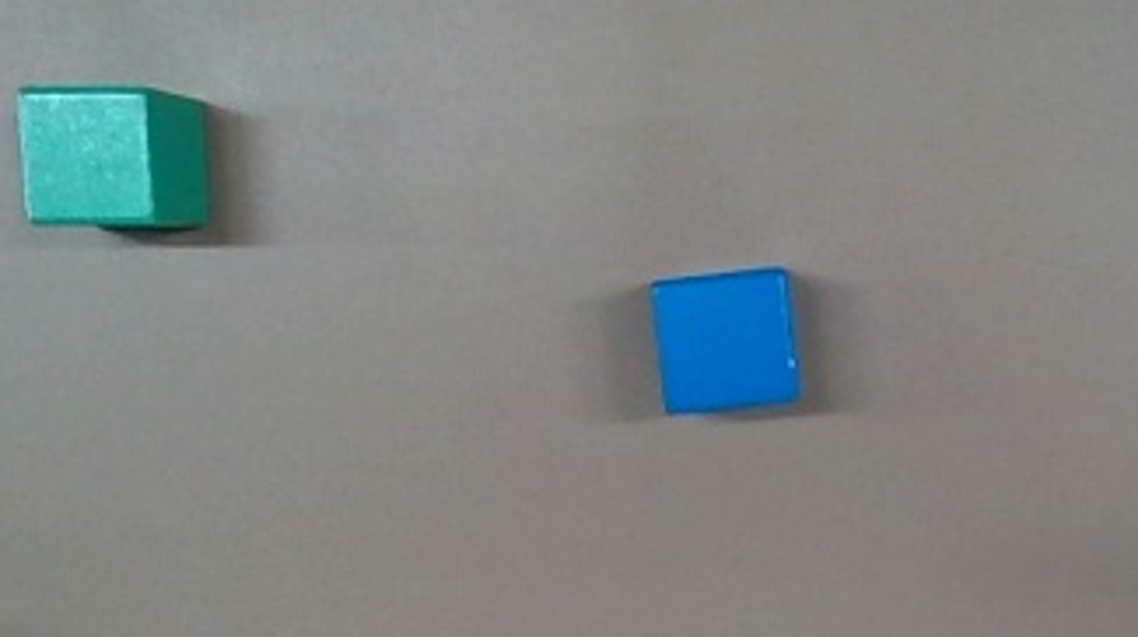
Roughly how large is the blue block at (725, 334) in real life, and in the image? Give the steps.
True size: about 4.9 cm
Edge pixels: (719, 275), (734, 408)
Apparent size = sqrt((734 - 719)^2 + (408 - 275)^2) = 134 px
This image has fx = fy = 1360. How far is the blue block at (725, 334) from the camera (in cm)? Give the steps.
Distance from the camera = focal length * true size / apparent size = 1360 * 4.9 / 134 = 49.7 cm
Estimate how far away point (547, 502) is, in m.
0.564
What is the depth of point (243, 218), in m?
0.547
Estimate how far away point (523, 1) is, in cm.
52.8
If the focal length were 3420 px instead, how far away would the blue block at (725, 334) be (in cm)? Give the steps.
Distance from the camera = focal length * true size / apparent size = 3420 * 4.9 / 134 = 125.1 cm
